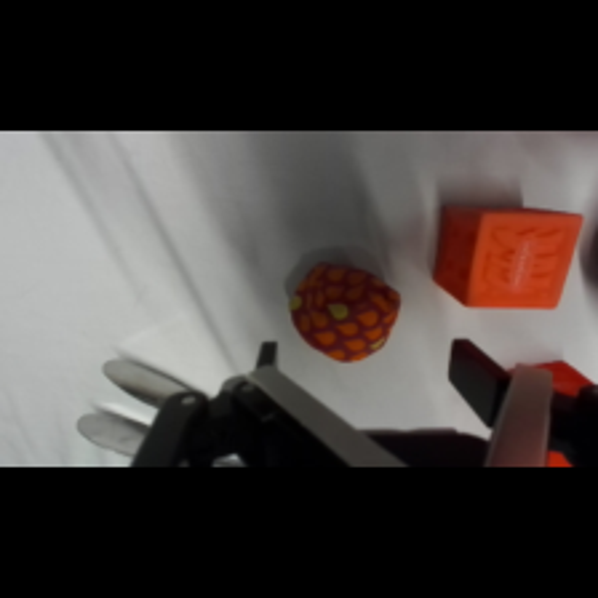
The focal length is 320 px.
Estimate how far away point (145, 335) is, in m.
0.254
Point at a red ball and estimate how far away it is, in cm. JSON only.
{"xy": [348, 311], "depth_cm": 20.0}
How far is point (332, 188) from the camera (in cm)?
21.8
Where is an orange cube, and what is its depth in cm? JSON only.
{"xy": [505, 257], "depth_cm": 18.7}
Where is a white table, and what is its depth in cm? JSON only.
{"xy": [174, 228], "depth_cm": 22.7}
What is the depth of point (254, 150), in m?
0.210
